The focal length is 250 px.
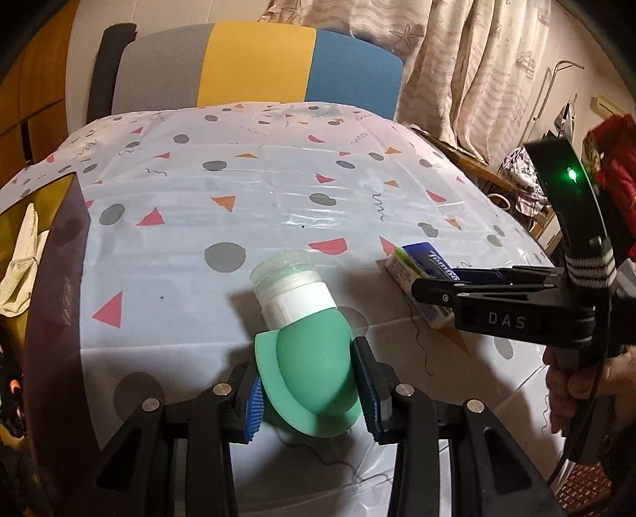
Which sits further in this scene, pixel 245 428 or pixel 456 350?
pixel 456 350

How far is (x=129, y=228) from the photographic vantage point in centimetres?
16.6

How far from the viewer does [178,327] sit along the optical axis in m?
0.124

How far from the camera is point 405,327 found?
6.54 inches

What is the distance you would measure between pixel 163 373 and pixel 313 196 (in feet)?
0.729

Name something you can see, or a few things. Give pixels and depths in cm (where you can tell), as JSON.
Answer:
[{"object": "green squeeze bottle", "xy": [314, 366], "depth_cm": 9.3}, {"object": "tablecloth", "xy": [278, 191], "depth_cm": 24.9}, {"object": "dark box", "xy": [60, 278]}]

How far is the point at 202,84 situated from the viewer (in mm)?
571

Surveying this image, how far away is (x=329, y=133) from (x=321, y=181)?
0.826 ft

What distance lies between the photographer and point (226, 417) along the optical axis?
6.5 cm

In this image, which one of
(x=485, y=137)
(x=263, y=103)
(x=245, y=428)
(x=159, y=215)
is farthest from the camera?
(x=485, y=137)

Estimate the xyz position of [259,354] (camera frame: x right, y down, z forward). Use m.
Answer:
(-0.022, 0.031, 0.095)

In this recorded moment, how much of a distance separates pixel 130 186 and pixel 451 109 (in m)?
1.229

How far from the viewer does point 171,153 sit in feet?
0.924

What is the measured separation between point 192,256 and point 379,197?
0.789 feet

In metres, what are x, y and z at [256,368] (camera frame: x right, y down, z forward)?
(-0.022, 0.036, 0.091)

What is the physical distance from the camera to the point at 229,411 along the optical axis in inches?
2.68

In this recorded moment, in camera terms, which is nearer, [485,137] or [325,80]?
[325,80]

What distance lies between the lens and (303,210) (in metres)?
0.234
